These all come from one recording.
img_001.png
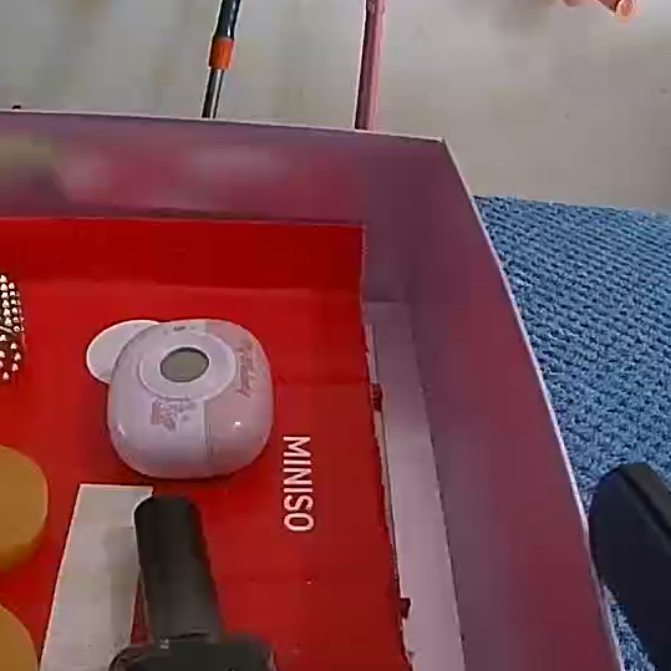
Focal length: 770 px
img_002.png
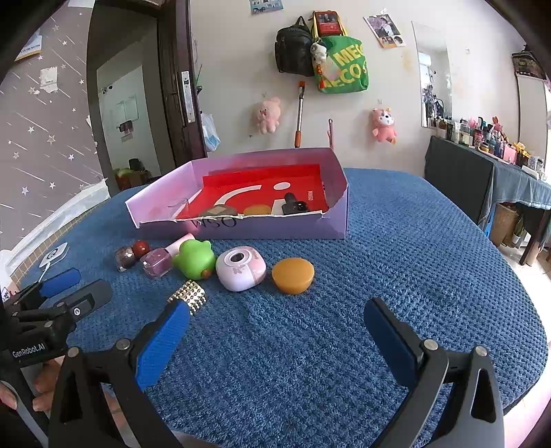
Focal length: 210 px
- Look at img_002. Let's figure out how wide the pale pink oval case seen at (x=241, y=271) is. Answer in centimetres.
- 4.5 centimetres
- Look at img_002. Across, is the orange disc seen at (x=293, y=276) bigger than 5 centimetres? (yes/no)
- No
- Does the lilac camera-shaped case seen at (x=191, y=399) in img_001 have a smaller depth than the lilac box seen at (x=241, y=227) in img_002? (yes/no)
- Yes
